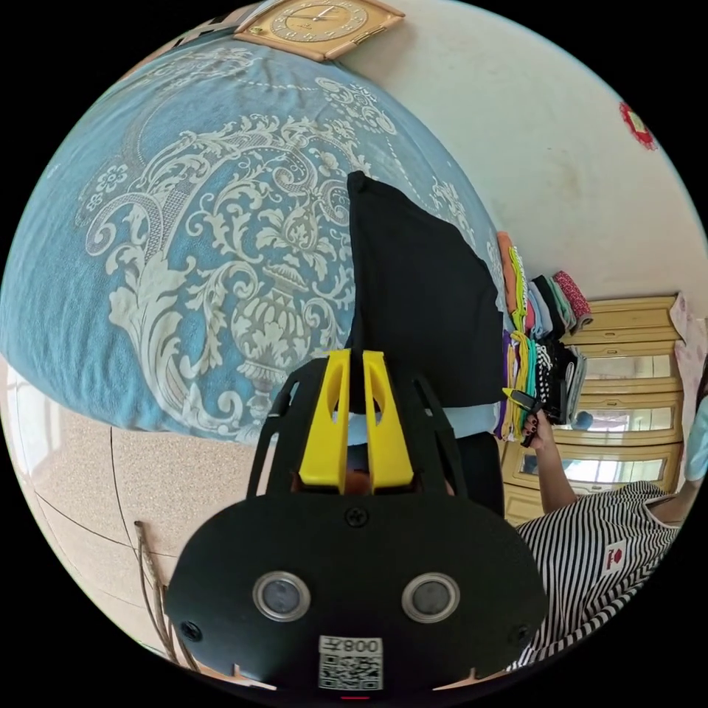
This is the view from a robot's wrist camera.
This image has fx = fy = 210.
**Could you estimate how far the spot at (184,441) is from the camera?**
19.6 in.

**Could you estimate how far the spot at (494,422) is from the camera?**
23.6 in.

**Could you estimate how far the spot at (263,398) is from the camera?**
6.4 in.

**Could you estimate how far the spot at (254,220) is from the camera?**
6.3 in.

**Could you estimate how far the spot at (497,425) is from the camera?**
24.9 in.

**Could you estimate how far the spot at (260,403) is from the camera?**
6.3 in.

